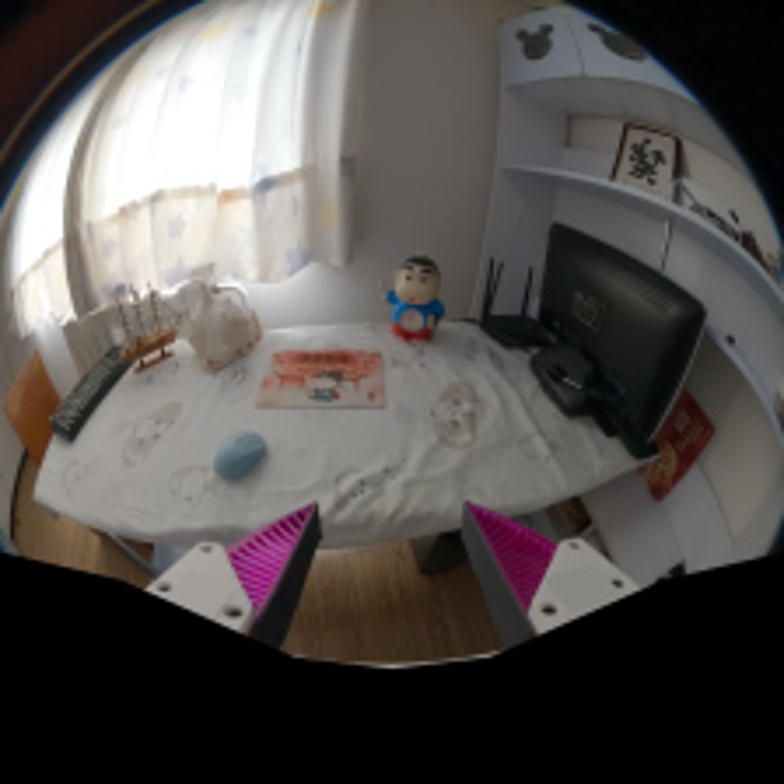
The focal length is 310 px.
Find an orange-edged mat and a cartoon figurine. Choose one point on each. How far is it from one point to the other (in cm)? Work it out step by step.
Orange-edged mat: pixel (323, 376), depth ~ 65.3 cm
Cartoon figurine: pixel (418, 299), depth ~ 69.5 cm
Difference in the image plane ~ 27.8 cm
Depth difference = 69.5 - 65.3 = 4.2 cm
Total distance = sqrt(difference in the image plane**2 + depth difference**2) = sqrt(27.8**2 + 4.2**2) = 28.1 cm
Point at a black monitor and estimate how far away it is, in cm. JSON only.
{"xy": [624, 323], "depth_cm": 46.5}
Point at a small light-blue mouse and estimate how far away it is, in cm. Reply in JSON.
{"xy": [239, 456], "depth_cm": 42.9}
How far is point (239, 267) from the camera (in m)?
0.793
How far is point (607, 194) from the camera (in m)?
0.555
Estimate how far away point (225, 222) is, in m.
0.684
